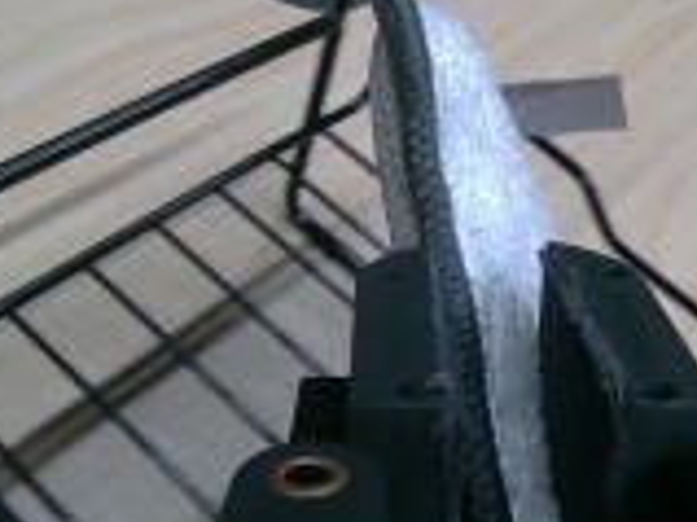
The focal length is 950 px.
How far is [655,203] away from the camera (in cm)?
29.6

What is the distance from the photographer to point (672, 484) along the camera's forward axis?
7.4 cm

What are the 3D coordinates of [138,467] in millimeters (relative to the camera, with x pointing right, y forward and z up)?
(-44, 202, -43)

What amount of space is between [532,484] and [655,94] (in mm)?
274

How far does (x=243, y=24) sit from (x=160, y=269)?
103 mm

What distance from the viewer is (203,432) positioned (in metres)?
0.210

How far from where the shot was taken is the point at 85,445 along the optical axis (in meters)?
0.202

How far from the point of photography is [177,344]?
0.732 feet

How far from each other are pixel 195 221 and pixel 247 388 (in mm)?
51

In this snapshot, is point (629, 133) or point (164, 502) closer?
point (164, 502)

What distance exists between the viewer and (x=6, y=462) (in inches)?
7.50

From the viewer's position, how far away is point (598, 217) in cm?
28.4

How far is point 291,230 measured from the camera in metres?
0.253

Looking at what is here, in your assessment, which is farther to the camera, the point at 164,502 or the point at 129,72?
the point at 129,72

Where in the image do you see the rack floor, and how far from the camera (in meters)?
[138, 335], 0.222 meters

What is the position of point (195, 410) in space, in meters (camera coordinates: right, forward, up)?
(-0.034, 0.213, -0.033)

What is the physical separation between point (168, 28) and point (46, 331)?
115mm
